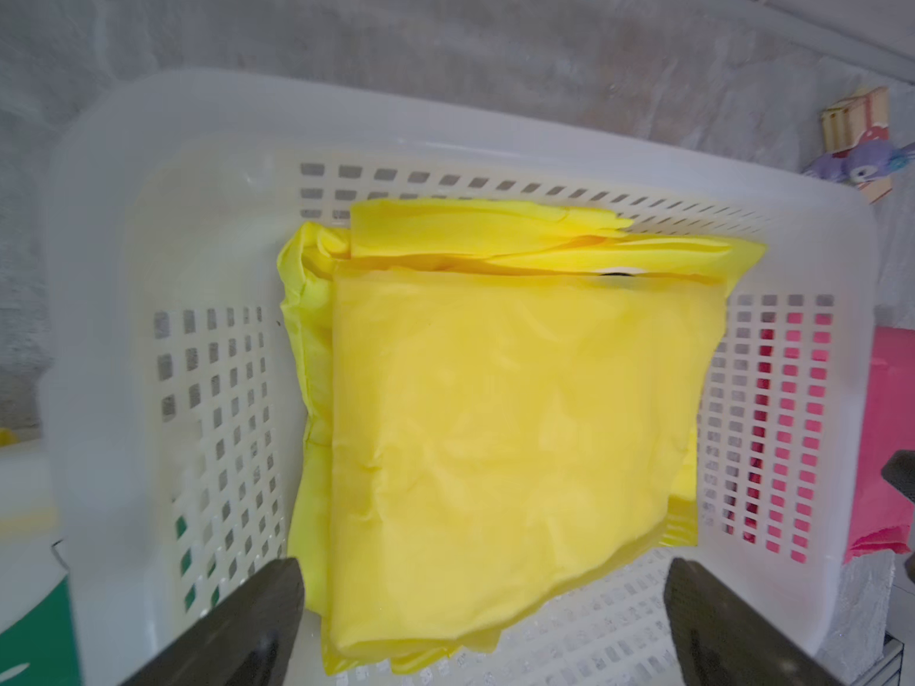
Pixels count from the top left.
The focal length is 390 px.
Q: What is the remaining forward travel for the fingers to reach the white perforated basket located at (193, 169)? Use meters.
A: 0.038 meters
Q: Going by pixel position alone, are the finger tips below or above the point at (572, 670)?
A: Above
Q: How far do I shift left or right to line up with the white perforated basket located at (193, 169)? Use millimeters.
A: Left by 70 millimeters
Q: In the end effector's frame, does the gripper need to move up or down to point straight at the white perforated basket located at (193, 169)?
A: Up
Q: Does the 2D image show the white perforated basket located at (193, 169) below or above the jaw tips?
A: Above
